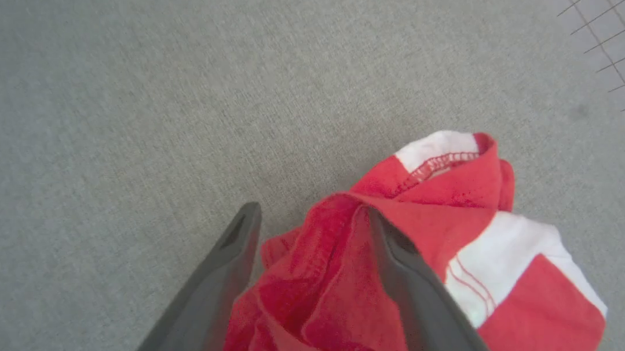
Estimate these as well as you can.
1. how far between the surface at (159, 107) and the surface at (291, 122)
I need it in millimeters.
70 mm.
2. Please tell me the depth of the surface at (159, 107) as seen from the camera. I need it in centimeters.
14.9 cm.
